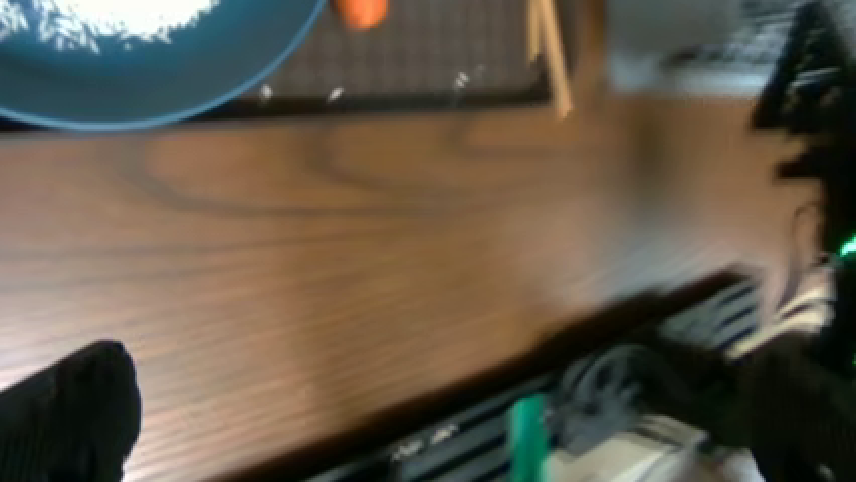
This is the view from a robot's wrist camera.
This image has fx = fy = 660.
does the gripper need to shift right to line up with the blue plate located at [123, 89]
Answer yes or no. Answer: No
Tell me whether the jaws would still fall short of the blue plate once pushed 80 mm along their axis. Answer yes or no. Answer: Yes
